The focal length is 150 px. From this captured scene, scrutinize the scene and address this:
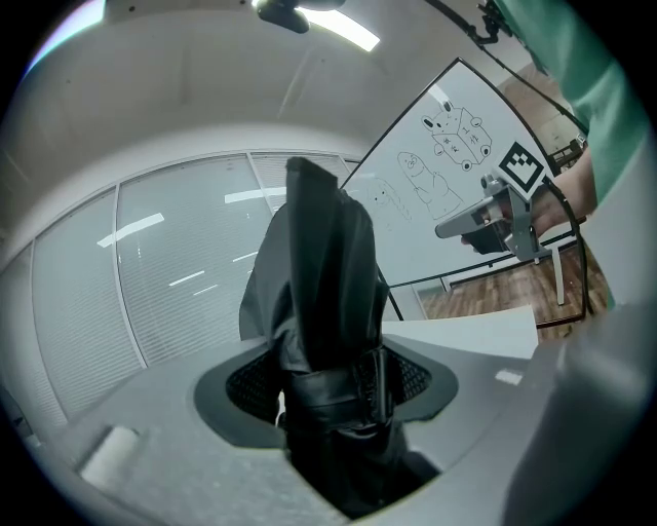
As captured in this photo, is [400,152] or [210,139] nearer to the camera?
[400,152]

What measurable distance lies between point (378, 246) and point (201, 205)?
1.30m

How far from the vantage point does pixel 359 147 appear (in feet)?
7.22

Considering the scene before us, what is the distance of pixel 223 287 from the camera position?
31.14 inches

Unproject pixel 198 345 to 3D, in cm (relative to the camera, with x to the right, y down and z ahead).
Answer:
(-69.7, 46.1, 62.6)

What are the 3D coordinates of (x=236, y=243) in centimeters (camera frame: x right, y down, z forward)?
(-58.2, -10.5, 90.2)

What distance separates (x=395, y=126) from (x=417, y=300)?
1.67 meters

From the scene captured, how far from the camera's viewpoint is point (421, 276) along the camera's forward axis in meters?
0.93

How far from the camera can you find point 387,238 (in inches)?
41.45

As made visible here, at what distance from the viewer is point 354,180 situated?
108.2 centimetres

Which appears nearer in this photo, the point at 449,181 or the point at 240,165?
the point at 449,181

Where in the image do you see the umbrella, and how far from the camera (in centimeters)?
[330,299], 7.8 centimeters

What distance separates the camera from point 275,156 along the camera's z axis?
4.249ft

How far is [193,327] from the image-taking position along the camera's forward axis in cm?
64.5

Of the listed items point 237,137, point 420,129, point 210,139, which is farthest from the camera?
point 237,137

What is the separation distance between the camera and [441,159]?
58.4cm

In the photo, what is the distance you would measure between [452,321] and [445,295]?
2183mm

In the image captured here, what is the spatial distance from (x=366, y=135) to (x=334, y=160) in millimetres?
1687
